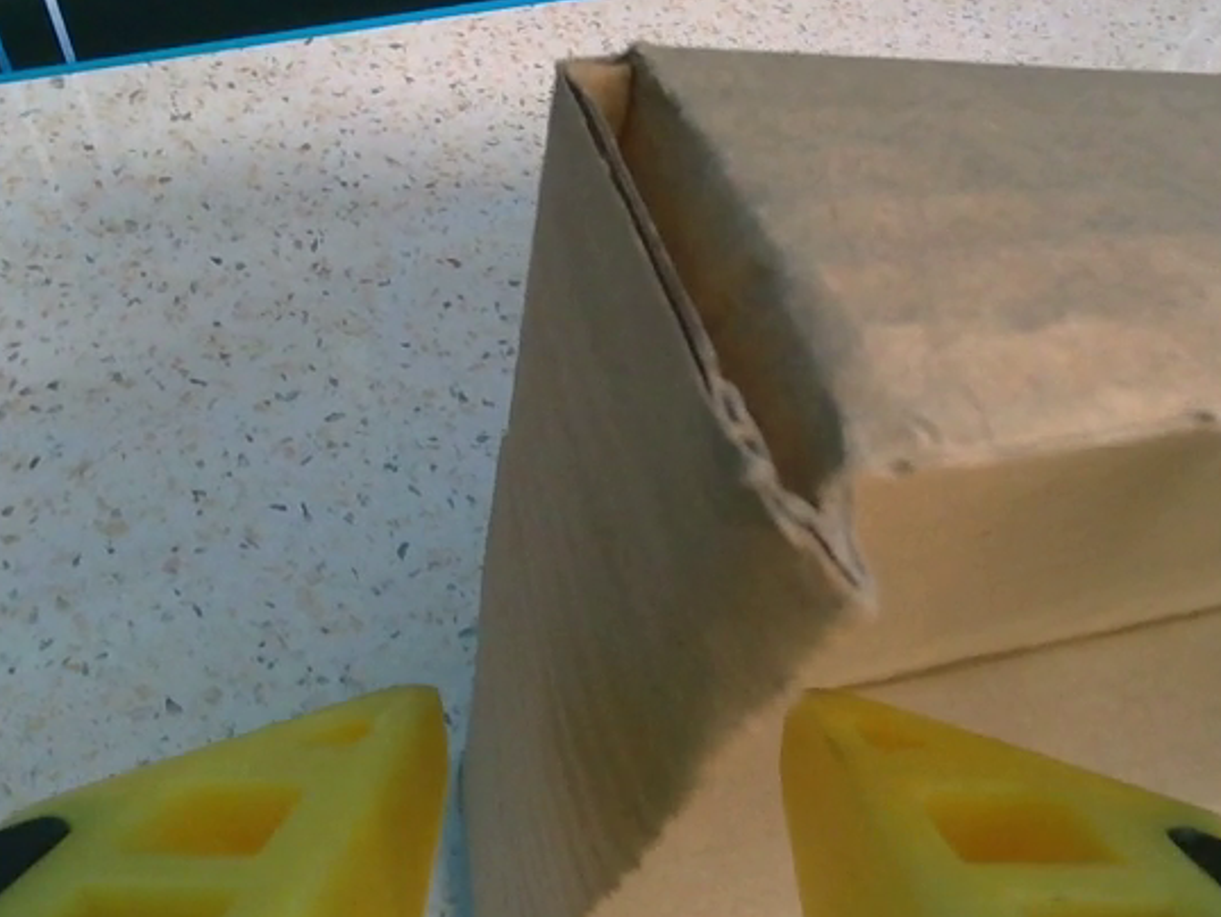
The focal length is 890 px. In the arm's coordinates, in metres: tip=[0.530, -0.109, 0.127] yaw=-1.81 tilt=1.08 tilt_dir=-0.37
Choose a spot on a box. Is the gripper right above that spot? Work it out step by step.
Box: at (922, 398)
Where the gripper would land: (613, 734)
Offset right in the picture ≈ 0.006 m
Offset up in the picture ≈ 0.008 m
Picture right, in the arm's axes = (cos(yaw), sin(yaw)) = (cos(-1.81), sin(-1.81)) = (-0.237, -0.972)
Picture up, in the arm's axes = (-sin(yaw), cos(yaw)) = (0.972, -0.237)
Move = offset right · picture right + offset up · picture up = 0.006 · (-0.237, -0.972) + 0.008 · (0.972, -0.237) = (0.006, -0.008) m
Goal = tip + move = (0.530, -0.109) + (0.006, -0.008) = (0.536, -0.117) m
Distance to move = √(0.006² + (-0.008)²) = 0.010 m
Lined up (within 0.02 m)? 0.010 < 0.02, so yes
